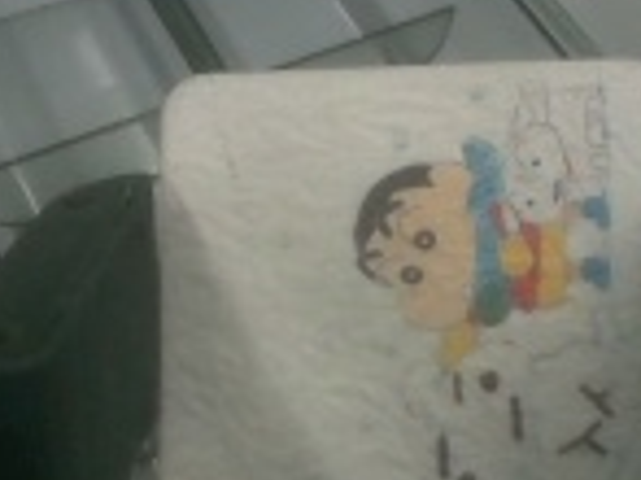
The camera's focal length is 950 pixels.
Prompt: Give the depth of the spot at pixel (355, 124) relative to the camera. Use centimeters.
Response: That's 9.2 centimeters.

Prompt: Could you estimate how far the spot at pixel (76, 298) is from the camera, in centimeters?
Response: Maybe 7.3 centimeters.

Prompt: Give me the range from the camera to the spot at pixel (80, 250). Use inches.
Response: Looks like 3.2 inches.

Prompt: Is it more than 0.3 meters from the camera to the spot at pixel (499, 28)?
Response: nope

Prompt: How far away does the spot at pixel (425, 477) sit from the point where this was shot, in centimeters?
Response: It's roughly 8.9 centimeters from the lens.

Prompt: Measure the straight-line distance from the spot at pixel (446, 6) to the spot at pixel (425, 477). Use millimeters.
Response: About 178 millimeters, straight-line.

